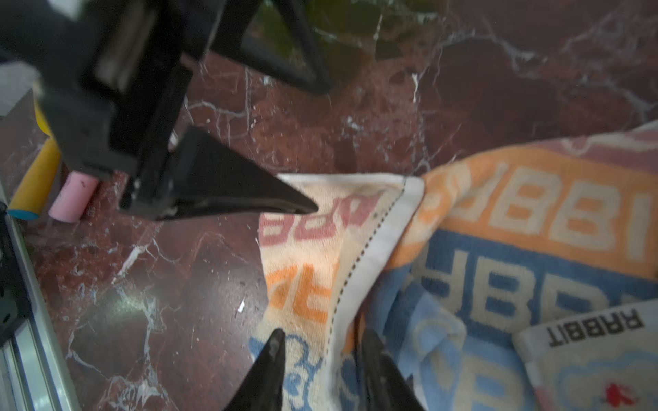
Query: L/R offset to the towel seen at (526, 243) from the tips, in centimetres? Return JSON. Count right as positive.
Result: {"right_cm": 14.4}
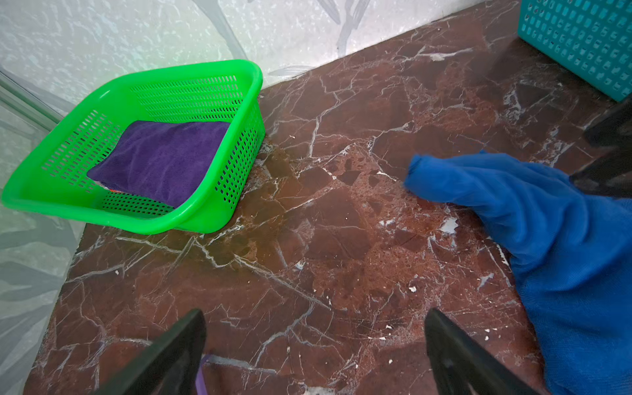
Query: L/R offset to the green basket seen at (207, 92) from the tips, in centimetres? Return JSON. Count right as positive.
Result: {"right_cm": -18.1}
